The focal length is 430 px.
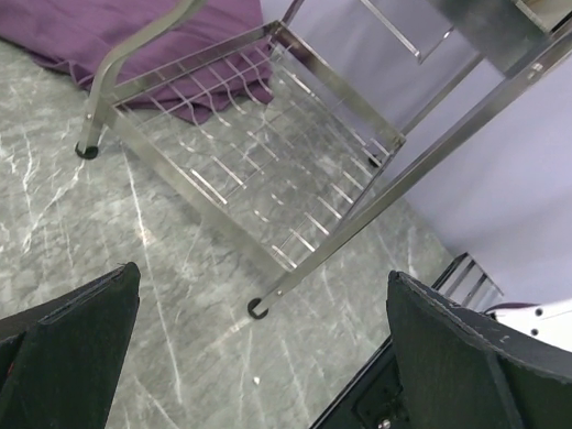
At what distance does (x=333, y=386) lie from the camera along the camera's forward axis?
478mm

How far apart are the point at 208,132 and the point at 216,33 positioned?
0.181m

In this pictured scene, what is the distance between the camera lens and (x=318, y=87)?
737mm

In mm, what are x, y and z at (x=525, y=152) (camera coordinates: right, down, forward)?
(347, -90, 628)

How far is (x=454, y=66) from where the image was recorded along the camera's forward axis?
64.0 cm

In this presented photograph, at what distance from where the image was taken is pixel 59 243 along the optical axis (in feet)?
1.345

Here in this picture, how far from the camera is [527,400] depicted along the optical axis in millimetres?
63

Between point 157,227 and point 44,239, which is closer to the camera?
point 44,239

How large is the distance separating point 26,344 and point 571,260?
74.4 cm

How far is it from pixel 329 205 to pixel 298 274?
0.244m

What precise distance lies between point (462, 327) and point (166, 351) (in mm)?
365

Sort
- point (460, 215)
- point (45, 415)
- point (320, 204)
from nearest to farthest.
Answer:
point (45, 415)
point (320, 204)
point (460, 215)

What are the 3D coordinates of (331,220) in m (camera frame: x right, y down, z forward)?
(0.065, 0.009, 0.617)

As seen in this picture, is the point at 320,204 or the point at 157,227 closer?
the point at 157,227

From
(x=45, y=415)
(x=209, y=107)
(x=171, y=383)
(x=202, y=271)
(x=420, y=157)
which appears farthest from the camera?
(x=209, y=107)

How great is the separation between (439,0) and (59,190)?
38.5cm

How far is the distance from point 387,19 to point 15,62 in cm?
52.2

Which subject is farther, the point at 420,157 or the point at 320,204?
the point at 320,204

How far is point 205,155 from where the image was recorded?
0.562 metres

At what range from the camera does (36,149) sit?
448 millimetres

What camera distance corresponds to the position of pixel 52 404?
0.092 m

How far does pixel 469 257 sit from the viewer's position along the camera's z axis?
0.734 meters

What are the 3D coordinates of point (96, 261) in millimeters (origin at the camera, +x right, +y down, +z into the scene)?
(-187, 46, 419)
